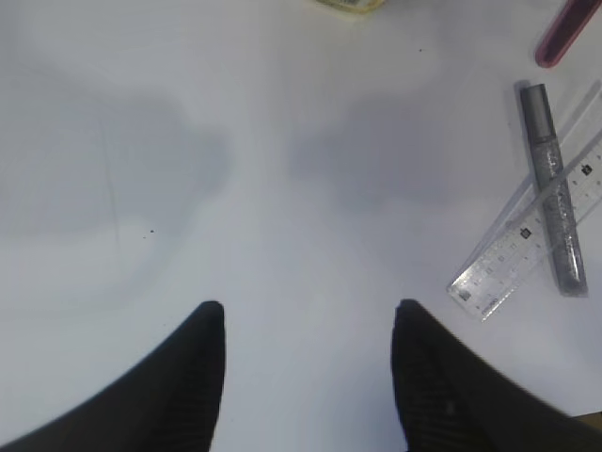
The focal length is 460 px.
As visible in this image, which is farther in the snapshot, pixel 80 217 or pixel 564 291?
pixel 564 291

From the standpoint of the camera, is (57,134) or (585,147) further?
(585,147)

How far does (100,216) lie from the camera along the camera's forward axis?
226mm

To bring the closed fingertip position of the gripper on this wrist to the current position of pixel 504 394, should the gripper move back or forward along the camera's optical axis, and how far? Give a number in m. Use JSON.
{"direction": "back", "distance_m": 0.043}

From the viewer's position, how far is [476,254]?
27.2 centimetres

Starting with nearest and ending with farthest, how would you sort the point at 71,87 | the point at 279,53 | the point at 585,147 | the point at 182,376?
1. the point at 182,376
2. the point at 71,87
3. the point at 279,53
4. the point at 585,147

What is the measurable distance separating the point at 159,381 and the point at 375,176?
7.63 inches

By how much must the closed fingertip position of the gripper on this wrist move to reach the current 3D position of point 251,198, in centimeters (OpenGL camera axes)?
(-2.9, 4.2, -12.2)

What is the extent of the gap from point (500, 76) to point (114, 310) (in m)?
0.25

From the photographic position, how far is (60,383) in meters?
0.23

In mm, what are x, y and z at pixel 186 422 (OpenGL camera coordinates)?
(-21, -39, -87)

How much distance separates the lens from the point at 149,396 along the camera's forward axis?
0.08 m

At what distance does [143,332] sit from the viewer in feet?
0.77

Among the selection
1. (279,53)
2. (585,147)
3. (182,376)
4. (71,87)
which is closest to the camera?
(182,376)

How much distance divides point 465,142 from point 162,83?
0.17 metres

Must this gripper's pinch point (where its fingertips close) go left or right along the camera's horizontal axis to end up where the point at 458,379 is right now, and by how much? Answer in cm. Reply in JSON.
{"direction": "right", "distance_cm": 2.5}

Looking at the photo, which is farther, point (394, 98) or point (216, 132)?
point (394, 98)

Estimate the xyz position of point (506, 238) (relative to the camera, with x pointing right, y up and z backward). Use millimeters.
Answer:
(120, -16, -272)

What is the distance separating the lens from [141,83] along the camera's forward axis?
0.23 metres

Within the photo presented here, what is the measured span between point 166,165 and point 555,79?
23.0cm

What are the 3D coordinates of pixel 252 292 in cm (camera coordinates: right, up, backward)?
(-2.6, -4.3, -24.5)

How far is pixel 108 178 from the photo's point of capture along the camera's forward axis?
22.6cm

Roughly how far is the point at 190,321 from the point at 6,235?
16.0 centimetres

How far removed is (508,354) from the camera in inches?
11.09

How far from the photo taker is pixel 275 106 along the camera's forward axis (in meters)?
0.24

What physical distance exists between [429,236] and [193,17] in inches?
6.76

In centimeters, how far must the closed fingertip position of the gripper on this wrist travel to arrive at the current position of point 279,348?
13.6
